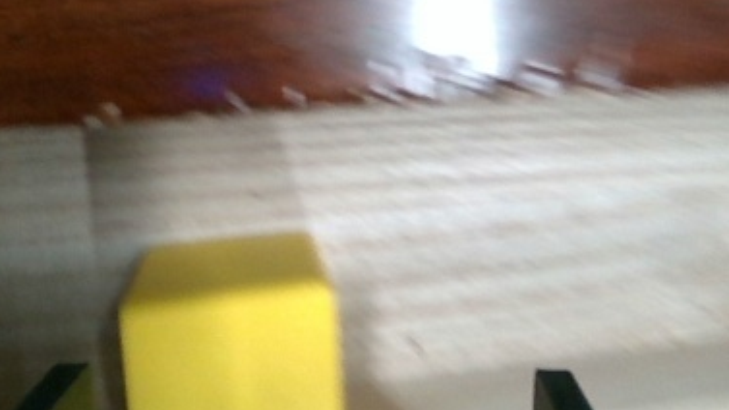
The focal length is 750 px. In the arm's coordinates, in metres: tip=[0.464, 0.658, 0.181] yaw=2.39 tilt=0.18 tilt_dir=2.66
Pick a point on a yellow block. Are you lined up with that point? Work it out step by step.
Yellow block: pixel (231, 329)
Going straight down, the gripper lands at: (312, 358)
Offset right in the picture ≈ -0.020 m
Offset up in the picture ≈ 0.009 m
Picture right, in the arm's axes = (cos(yaw), sin(yaw)) = (cos(2.39), sin(2.39)) = (-0.731, 0.683)
Picture up, in the arm's axes = (-sin(yaw), cos(yaw)) = (-0.683, -0.731)
Move = offset right · picture right + offset up · picture up = -0.020 · (-0.731, 0.683) + 0.009 · (-0.683, -0.731) = (0.008, -0.020) m
Target = tip + move = (0.464, 0.658) + (0.008, -0.020) = (0.472, 0.638) m
Distance to move = √(0.008² + (-0.020)²) = 0.022 m
Lined up (within 0.02 m)? 0.022 ≥ 0.02, so no
